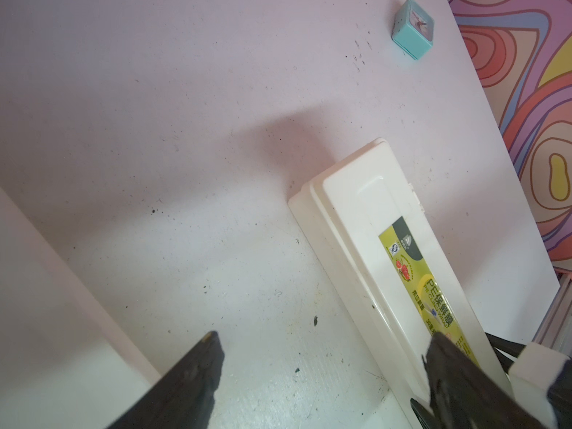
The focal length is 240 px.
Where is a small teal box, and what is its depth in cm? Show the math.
Position in the image: (412, 32)
Endpoints: (396, 13), (431, 47)
Apparent size = √((431 − 396)² + (47 − 13)²) = 49 px
Real size ≈ 7.6 cm
Distance from the camera = focal length × real size ÷ apparent size = 240 × 7.6 ÷ 49 = 37.2 cm
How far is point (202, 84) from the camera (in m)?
0.24
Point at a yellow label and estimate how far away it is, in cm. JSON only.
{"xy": [410, 264], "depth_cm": 20.8}
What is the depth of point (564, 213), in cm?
51.1
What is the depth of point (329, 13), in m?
0.33
